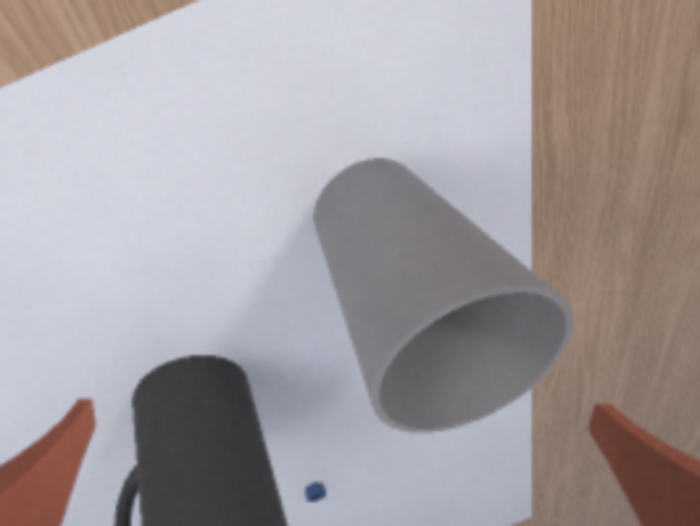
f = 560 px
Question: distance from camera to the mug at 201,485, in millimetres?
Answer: 256 millimetres

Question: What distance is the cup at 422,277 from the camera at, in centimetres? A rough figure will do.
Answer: 20 centimetres

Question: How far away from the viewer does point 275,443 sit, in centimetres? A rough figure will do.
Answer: 40 centimetres

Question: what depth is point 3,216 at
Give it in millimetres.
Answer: 222 millimetres

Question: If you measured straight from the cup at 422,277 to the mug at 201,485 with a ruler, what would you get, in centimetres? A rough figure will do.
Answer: 15 centimetres

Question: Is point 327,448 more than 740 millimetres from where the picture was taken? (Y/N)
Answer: N

